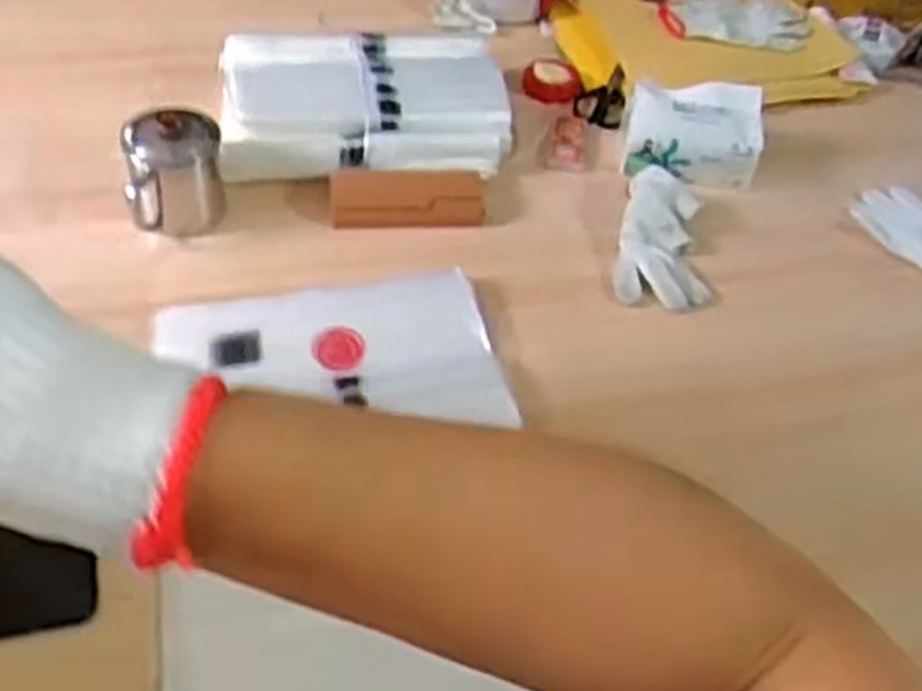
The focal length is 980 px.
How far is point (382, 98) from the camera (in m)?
1.026
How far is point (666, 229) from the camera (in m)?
0.967
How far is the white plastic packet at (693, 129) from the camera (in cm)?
104.6
